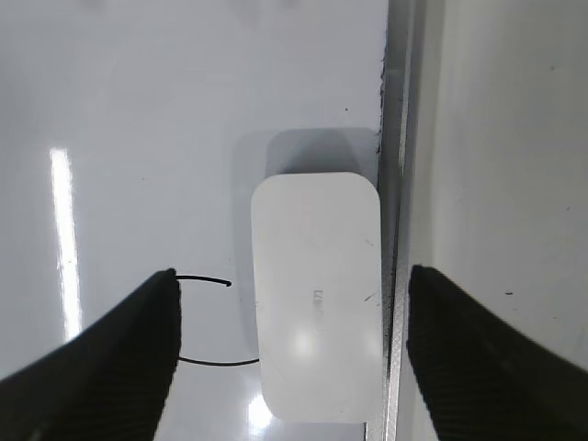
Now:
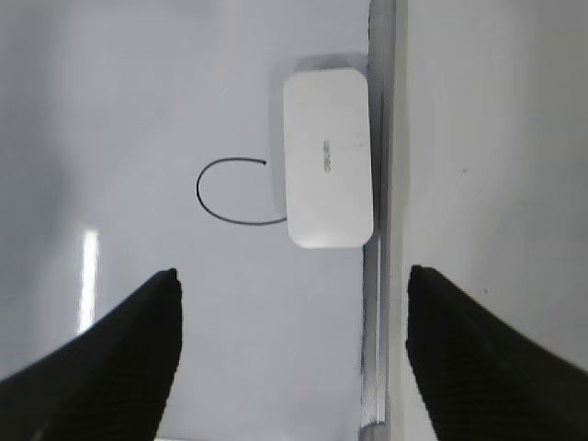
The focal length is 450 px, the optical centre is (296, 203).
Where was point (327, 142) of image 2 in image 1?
[319, 294]
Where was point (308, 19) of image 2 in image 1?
[287, 72]
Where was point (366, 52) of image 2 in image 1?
[375, 128]
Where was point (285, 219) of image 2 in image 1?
[257, 361]
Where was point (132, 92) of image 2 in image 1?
[25, 174]
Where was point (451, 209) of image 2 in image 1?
hidden
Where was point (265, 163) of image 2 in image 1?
[229, 283]
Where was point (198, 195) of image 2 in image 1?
hidden
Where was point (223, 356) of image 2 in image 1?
out of view
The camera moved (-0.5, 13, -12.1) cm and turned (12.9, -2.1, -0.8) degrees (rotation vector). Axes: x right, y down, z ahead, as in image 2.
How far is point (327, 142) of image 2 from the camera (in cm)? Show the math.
Same point in image 1: (319, 294)
Lens distortion: small
Corrected for the turn = (319, 294) rotated by (-12.9, 2.1, 0.8) degrees = (336, 407)
Parallax in y = 407 - 142 = 265 px
Pixels from centre = 407 - 203 = 204 px
Depth = (focal length * move down - pixels from centre * move ahead) / parallax = (450 * 13 - 204 * (-12.1)) / 265 = (5850 - (-2468.4)) / 265 = 8318.4 / 265 = 31.4 cm
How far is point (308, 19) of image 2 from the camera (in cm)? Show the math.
Same point in image 1: (287, 72)
Lens distortion: small
Corrected for the turn = (287, 72) rotated by (-12.9, 2.1, 0.8) degrees = (305, 177)
Parallax in y = 177 - 19 = 158 px
Pixels from centre = 177 - 203 = -26 px
Depth = (focal length * move down - pixels from centre * move ahead) / parallax = (450 * 13 - (-26) * (-12.1)) / 158 = (5850 - 314.6) / 158 = 5535.4 / 158 = 35.0 cm
